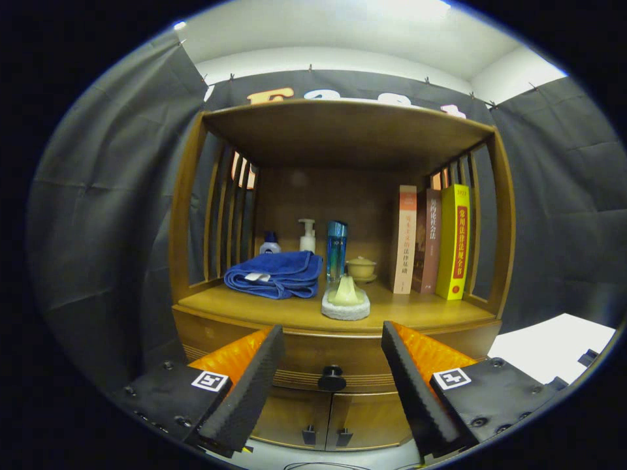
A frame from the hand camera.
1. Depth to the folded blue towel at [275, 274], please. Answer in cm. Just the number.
41.8
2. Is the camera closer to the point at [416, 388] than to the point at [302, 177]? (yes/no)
Yes
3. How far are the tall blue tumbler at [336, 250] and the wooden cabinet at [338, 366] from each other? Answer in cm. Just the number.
37.4
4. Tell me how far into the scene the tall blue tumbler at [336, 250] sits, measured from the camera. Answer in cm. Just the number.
58.4
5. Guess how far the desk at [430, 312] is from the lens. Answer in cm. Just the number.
31.4
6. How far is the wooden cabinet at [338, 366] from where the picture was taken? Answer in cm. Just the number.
25.1
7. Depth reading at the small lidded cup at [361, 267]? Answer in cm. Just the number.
54.8
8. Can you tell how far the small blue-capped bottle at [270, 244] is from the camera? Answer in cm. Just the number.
62.4
